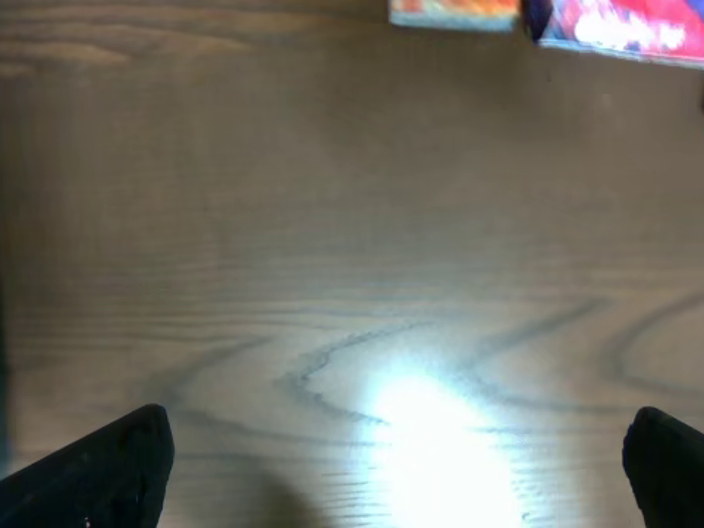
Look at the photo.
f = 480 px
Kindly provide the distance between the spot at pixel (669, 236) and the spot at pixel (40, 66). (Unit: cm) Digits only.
41.3
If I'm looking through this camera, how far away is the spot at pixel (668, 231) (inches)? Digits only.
11.3
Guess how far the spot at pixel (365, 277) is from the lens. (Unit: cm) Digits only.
31.0
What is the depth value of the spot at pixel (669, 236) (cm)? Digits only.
28.9
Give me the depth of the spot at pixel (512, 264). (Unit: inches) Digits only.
11.8
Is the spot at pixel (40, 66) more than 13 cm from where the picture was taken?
Yes.
